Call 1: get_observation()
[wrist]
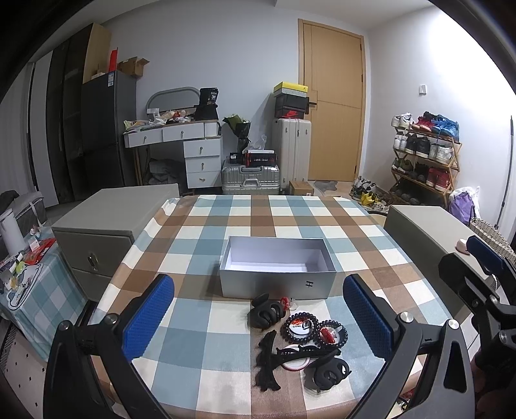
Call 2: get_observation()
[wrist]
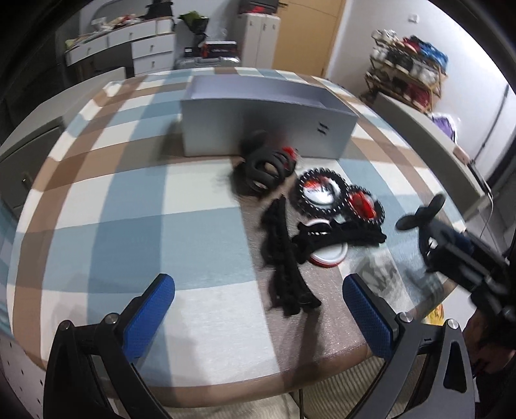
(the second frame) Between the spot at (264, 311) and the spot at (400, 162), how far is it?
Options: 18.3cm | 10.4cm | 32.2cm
32.2cm
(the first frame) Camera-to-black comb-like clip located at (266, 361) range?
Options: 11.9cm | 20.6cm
20.6cm
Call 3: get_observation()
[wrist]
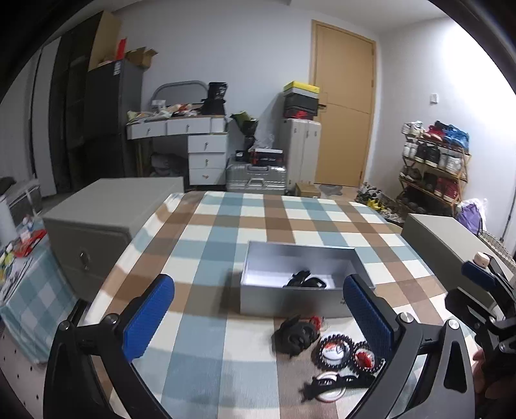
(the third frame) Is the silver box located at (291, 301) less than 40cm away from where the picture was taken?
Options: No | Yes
Yes
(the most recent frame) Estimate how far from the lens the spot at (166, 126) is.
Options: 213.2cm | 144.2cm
144.2cm
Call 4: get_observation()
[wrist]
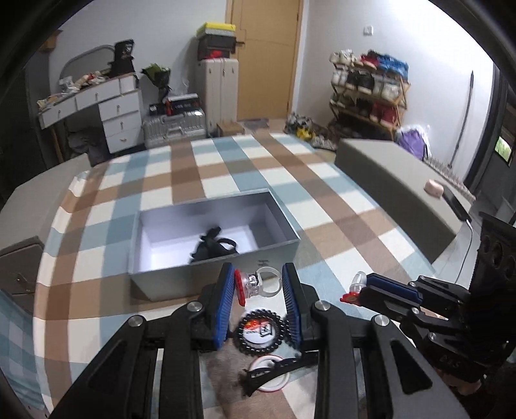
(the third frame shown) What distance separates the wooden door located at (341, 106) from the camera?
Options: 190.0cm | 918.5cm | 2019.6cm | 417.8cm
190.0cm
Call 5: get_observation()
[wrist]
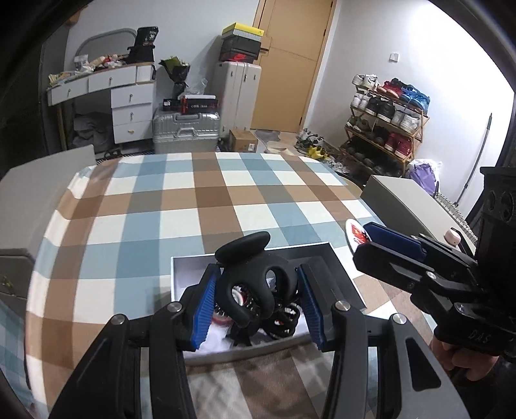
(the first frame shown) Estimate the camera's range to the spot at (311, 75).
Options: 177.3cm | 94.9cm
177.3cm
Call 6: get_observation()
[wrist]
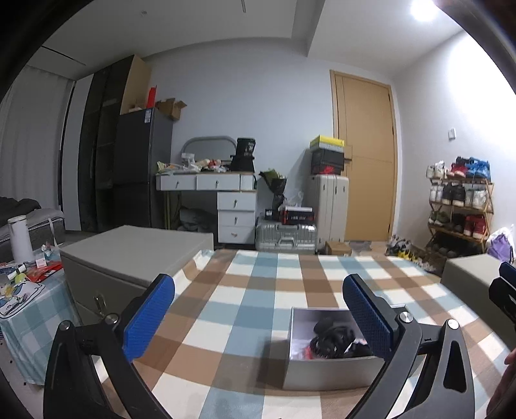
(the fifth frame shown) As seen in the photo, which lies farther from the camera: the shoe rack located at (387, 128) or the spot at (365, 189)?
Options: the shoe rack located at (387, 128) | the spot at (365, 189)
the shoe rack located at (387, 128)
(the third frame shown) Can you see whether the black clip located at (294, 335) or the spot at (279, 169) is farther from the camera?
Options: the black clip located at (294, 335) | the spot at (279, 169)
the spot at (279, 169)
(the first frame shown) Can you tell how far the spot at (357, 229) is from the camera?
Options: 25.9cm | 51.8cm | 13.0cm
51.8cm
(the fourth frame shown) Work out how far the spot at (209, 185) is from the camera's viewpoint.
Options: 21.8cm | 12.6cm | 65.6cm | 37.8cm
37.8cm
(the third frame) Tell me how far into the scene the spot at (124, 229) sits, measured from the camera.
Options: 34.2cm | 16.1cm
34.2cm
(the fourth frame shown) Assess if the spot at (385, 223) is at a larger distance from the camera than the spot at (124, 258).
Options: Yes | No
Yes
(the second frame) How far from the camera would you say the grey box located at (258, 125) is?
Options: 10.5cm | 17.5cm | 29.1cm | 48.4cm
17.5cm
